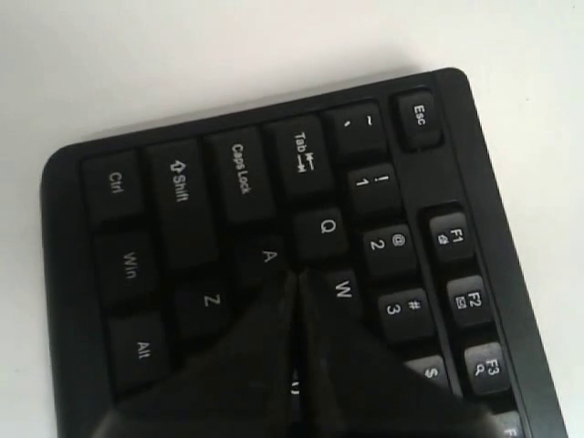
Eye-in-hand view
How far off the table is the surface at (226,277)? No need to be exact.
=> 2 cm
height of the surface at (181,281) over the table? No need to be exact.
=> 2 cm
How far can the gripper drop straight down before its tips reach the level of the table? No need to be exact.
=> 3 cm
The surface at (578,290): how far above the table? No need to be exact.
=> 0 cm
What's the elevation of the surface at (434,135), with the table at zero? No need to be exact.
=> 2 cm
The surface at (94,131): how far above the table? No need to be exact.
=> 0 cm
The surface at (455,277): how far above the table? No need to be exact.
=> 2 cm
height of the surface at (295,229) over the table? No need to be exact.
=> 2 cm
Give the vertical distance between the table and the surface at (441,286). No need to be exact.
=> 2 cm
